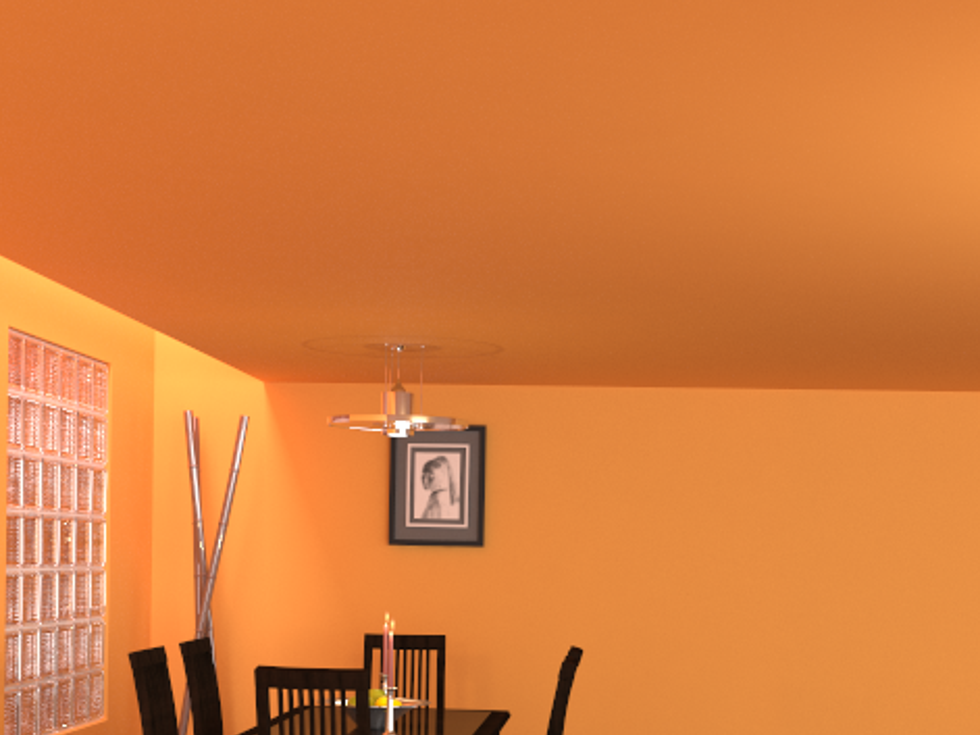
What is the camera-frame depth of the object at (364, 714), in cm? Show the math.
Opposite edges: (311, 708), (442, 717)
Real size across the line of sight ≈ 38.1 cm
Size in the image = sqrt((442 - 311)^2 + (717 - 708)^2) = 131 px
Focal length ≈ 1850 px
Distance = focal length * real size / size in the image = 1850 * 38.1 / 131 = 538.1 cm
